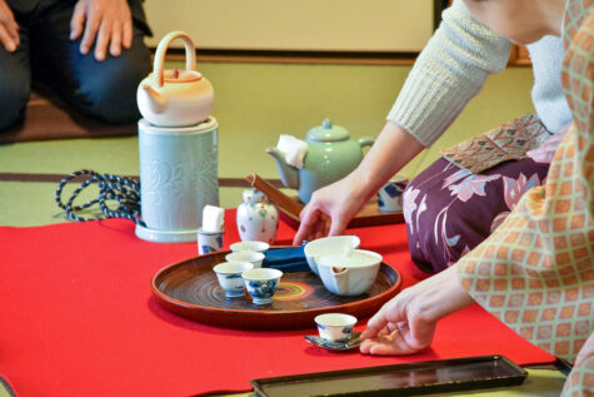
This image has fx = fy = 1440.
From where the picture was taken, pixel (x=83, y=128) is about three hundred sixty-four centimetres away.
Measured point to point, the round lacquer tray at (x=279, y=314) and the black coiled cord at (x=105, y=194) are seventy-seven centimetres apart.
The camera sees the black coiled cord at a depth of two hundred seventy-nine centimetres.
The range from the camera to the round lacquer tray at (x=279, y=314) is two hundred thirteen centimetres.
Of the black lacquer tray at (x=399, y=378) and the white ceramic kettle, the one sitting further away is the white ceramic kettle.
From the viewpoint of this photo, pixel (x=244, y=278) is two hundred nineteen centimetres away.
